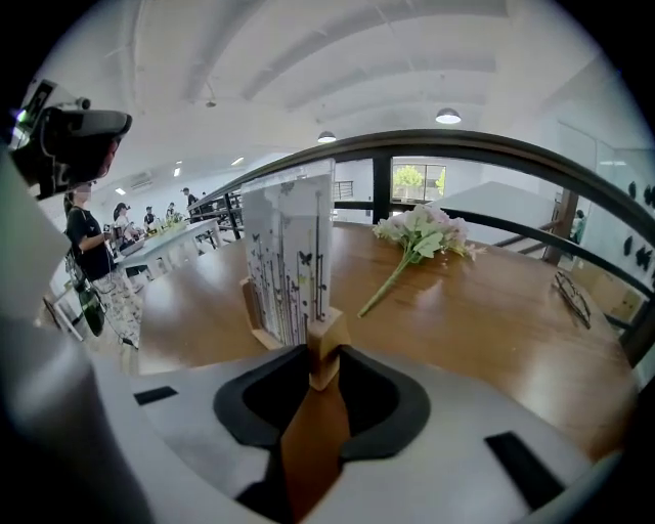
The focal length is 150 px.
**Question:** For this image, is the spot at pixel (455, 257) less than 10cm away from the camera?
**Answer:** No

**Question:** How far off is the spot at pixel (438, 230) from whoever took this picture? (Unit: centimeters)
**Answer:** 23.7cm from the camera.

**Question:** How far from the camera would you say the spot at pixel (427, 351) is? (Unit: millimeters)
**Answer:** Looks like 111mm.

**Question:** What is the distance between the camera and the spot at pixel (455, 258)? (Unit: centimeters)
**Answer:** About 23.9cm.

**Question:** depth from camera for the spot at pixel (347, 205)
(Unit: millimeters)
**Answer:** Depth: 563mm.

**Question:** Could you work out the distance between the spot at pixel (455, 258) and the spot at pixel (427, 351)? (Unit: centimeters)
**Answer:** Straight line: 21.7cm.

